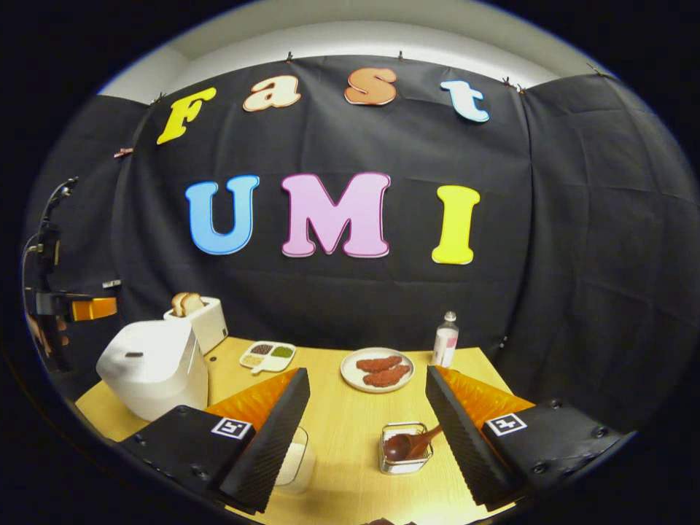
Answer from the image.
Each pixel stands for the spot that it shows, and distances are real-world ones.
How long would a straight line from point (399, 313) to point (469, 227) be?
Answer:
around 43.4 cm
Report the point-to-point distance between point (320, 295) and point (489, 366).
Answer:
around 61.1 cm
How far into the scene is point (489, 366), counting from the camera?
Answer:
around 53.1 cm
